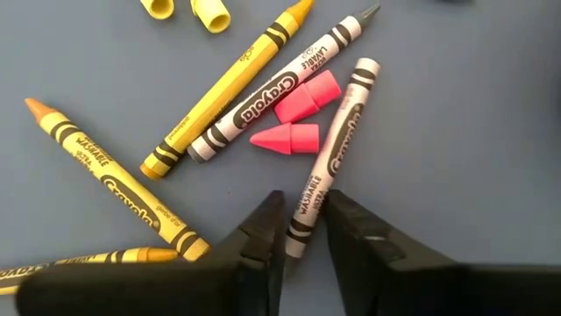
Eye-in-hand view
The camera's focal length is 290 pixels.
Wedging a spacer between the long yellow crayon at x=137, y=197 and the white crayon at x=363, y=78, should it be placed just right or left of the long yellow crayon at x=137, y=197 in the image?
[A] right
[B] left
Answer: A
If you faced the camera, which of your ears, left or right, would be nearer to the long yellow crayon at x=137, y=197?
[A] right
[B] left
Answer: A
